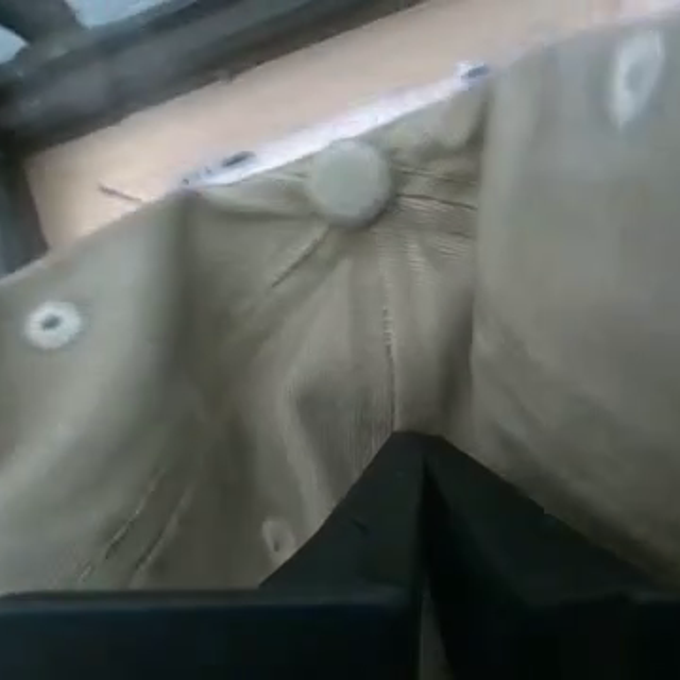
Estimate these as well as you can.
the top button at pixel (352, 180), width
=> 1.7 cm
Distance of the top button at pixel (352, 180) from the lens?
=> 12.5 cm
